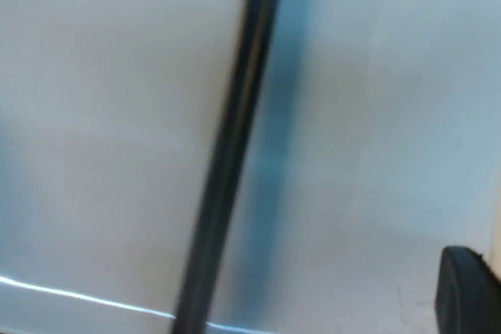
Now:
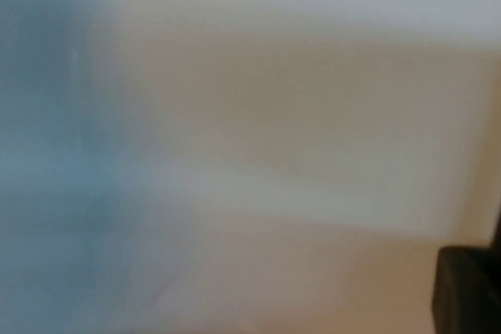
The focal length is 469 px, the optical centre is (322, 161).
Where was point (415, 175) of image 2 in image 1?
[178, 168]
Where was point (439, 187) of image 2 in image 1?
[193, 176]
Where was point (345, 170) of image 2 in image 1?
[136, 164]
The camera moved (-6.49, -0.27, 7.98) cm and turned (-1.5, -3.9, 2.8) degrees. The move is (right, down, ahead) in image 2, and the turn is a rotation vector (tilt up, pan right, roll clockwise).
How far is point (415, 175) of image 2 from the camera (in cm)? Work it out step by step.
Same point in image 1: (178, 168)
Lens distortion: small
Corrected for the turn = (178, 168) rotated by (1.5, 3.9, -2.8) degrees = (212, 162)
Shift in x = 212 − 415 = -203 px
Pixels from centre = 212 − 322 = -110 px
Depth = (focal length × move right − pixels from centre × move ahead) / shift = (469 × (-6.49) − (-110) × 7.98) / (-203) = (-3043.81 − (-877.8)) / (-203) = -2166.01 / (-203) = 10.7 cm
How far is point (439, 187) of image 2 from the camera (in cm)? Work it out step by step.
Same point in image 1: (193, 176)
Lens distortion: small
Corrected for the turn = (193, 176) rotated by (1.5, 3.9, -2.8) degrees = (227, 169)
Shift in x = 227 − 439 = -212 px
Pixels from centre = 227 − 322 = -95 px
Depth = (focal length × move right − pixels from centre × move ahead) / shift = (469 × (-6.49) − (-95) × 7.98) / (-212) = (-3043.81 − (-758.1)) / (-212) = -2285.71 / (-212) = 10.8 cm
